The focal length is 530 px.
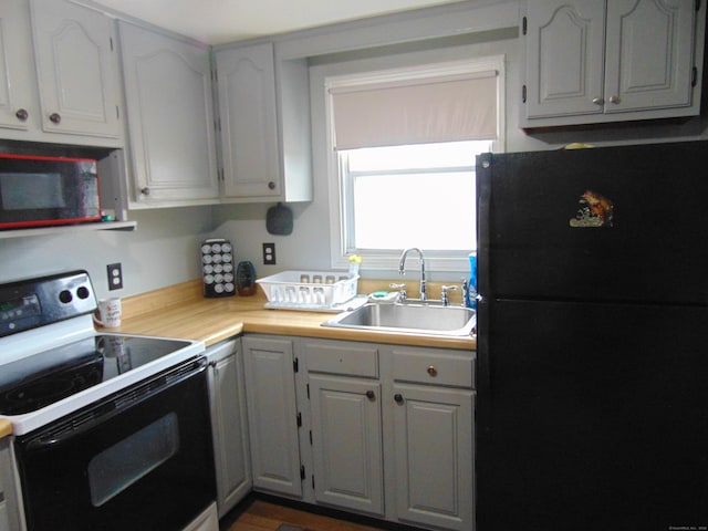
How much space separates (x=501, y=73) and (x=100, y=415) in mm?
2096

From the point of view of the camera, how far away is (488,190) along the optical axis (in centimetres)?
173

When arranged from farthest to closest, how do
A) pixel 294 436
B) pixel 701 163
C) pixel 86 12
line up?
pixel 294 436
pixel 86 12
pixel 701 163

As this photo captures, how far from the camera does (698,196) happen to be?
152cm

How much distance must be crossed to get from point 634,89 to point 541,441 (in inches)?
51.8

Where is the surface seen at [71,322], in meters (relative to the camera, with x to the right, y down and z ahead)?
(-1.13, 0.23, 2.09)

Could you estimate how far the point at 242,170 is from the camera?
8.68 feet

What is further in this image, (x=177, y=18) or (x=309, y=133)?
(x=309, y=133)

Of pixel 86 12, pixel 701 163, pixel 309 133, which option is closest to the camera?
pixel 701 163

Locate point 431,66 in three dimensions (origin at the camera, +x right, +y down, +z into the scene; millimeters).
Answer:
(369, -939, 2488)

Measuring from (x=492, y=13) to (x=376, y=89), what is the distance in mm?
647

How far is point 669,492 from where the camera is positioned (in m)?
1.65

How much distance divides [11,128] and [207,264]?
127cm

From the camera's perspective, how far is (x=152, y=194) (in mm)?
2285

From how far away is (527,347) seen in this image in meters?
1.76

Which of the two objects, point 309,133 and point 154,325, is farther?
point 309,133

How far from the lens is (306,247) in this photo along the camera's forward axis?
2879 millimetres

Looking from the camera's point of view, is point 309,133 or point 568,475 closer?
point 568,475

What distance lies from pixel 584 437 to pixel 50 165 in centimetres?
199

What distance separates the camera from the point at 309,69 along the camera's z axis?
108 inches

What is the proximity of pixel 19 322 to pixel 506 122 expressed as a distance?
2.14 m

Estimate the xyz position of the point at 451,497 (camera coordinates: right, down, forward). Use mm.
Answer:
(385, 911, 2066)

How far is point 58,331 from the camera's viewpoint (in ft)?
6.68
